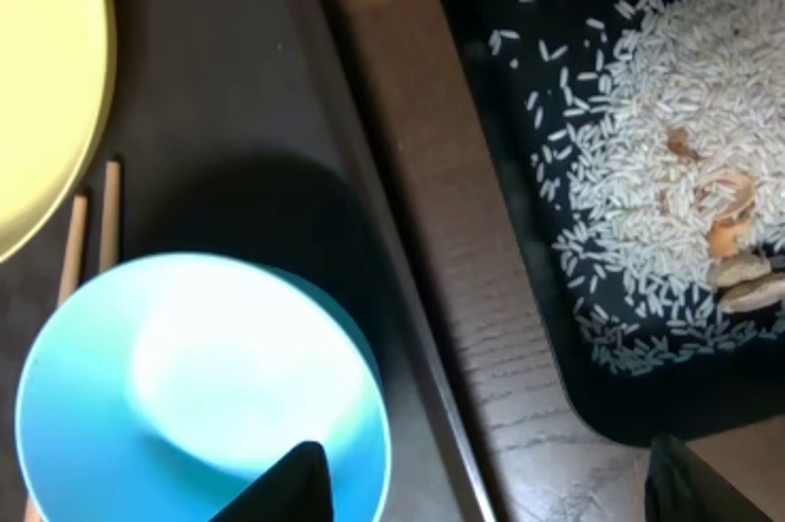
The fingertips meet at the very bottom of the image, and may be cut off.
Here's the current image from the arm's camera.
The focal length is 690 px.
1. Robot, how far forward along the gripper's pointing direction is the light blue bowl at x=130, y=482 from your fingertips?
approx. 11.6cm
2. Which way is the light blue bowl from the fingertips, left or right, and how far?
left: 12.5cm
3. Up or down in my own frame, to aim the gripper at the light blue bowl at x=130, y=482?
down
